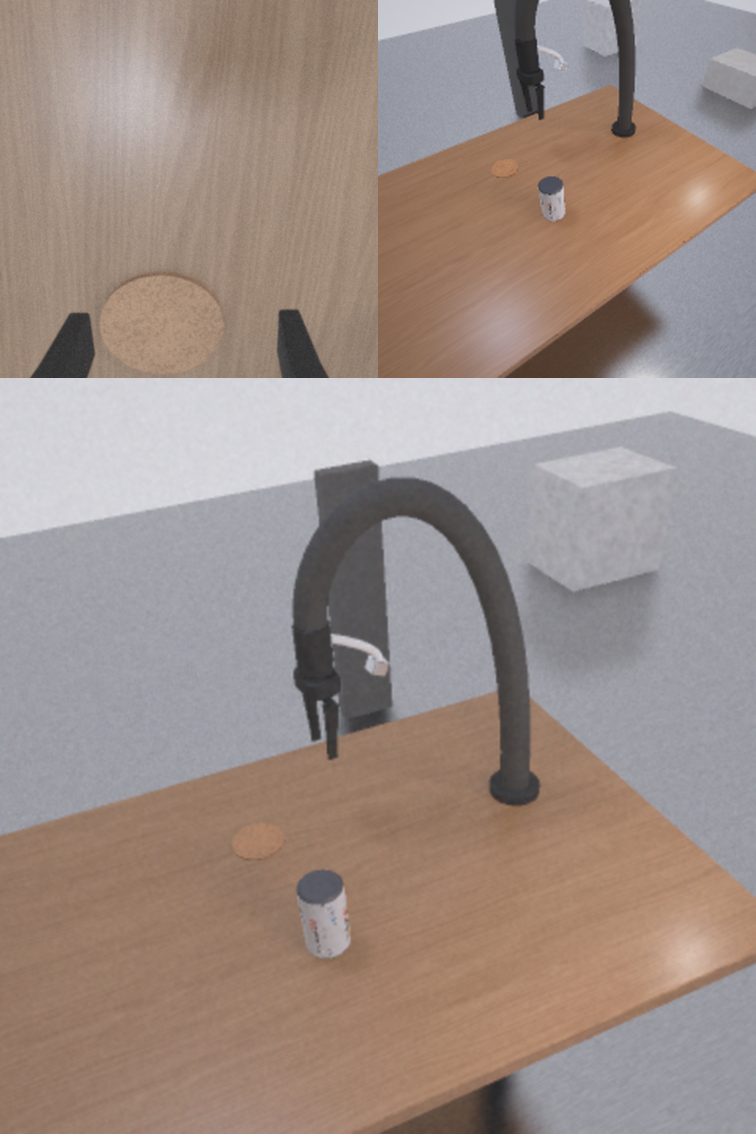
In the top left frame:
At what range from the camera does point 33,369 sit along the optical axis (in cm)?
36.5

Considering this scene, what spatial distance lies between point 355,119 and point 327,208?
0.201ft

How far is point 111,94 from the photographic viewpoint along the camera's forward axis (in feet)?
0.911

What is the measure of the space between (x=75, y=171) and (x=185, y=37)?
4.21 inches

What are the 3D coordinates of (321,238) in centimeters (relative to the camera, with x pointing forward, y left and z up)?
(31.2, -9.0, -3.4)

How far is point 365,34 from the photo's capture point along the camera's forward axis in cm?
25.9

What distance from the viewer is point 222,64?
0.880 feet

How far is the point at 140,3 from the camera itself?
0.843ft

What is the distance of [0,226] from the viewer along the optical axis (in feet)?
1.035

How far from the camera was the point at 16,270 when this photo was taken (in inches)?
12.96

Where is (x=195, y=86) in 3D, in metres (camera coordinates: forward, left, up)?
(0.274, -0.004, 0.060)

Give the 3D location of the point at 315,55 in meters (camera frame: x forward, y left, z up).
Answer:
(0.264, -0.072, 0.077)

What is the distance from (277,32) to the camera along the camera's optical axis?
260mm

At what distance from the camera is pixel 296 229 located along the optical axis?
1.017ft
